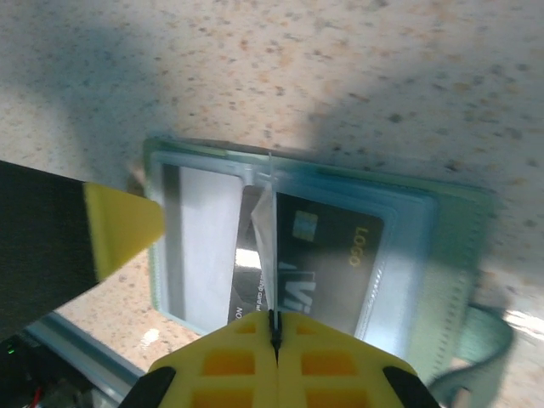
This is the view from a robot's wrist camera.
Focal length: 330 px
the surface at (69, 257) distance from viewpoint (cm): 11
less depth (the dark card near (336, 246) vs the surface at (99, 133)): dark card near (336, 246)
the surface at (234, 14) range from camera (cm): 13
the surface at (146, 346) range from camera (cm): 23
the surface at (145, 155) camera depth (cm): 18
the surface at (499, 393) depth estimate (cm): 12
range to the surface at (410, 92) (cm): 11
